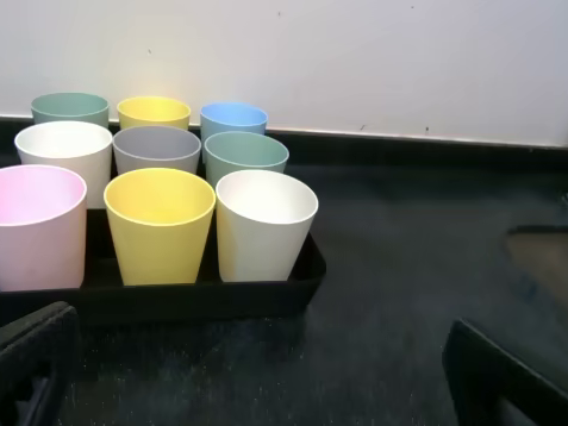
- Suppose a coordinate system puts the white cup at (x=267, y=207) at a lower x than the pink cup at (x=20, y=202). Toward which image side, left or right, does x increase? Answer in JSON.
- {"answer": "left"}
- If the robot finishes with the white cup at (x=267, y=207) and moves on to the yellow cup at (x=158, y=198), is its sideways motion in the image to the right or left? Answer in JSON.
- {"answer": "left"}
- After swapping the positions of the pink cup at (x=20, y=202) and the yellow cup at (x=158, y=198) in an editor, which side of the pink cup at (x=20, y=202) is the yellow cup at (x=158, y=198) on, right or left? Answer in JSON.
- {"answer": "left"}
